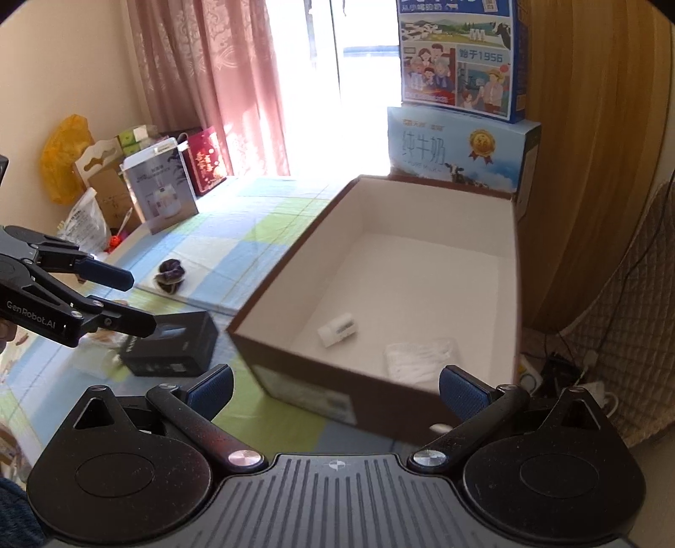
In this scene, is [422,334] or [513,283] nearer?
[513,283]

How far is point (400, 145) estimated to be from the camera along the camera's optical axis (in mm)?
542

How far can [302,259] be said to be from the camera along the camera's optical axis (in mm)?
366

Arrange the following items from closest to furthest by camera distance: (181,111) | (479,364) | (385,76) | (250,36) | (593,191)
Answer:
(479,364), (593,191), (250,36), (385,76), (181,111)

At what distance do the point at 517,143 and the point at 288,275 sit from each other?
1.265 ft

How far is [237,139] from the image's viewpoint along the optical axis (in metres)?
1.576

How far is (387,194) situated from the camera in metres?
0.476

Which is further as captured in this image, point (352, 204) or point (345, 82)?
point (345, 82)

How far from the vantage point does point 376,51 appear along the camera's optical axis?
125.5cm

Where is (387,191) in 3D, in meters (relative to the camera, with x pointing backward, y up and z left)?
(-0.472, 0.157, -0.080)

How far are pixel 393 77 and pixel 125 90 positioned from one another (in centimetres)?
173.7

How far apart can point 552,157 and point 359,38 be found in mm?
1280

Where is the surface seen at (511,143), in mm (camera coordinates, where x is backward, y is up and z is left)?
(-386, 225, -267)

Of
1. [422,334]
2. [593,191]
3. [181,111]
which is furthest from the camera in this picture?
[181,111]

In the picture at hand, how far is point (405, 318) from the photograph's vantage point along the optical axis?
0.399 m

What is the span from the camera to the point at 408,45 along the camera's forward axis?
424 mm

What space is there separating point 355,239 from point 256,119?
1.362m

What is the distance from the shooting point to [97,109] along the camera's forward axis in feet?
4.244

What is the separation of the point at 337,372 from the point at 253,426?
150 millimetres

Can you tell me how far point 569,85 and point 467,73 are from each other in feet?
0.827

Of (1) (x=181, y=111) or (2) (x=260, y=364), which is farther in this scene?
(1) (x=181, y=111)

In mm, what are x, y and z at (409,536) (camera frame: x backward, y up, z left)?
(-37, -38, -11)

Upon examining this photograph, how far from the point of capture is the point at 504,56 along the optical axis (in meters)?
0.328
